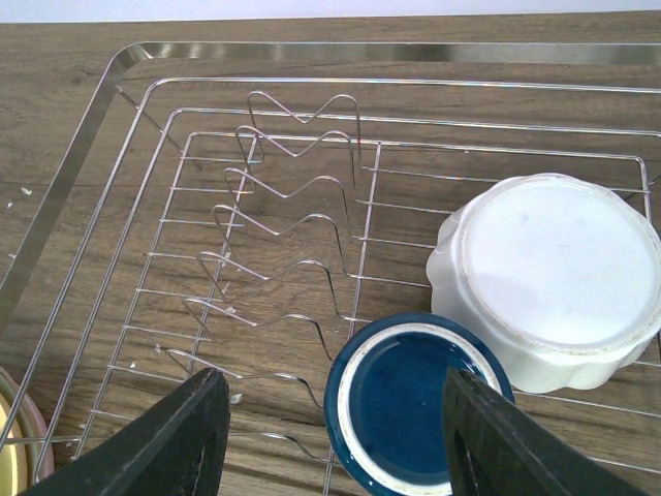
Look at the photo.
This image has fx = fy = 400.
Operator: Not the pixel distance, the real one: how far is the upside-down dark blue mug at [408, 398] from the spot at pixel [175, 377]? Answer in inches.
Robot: 8.0 inches
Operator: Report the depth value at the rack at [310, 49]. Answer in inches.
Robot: 10.5 inches
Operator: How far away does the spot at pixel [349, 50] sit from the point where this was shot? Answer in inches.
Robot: 10.4 inches
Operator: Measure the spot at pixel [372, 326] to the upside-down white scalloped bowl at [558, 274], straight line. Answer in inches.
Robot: 4.8 inches
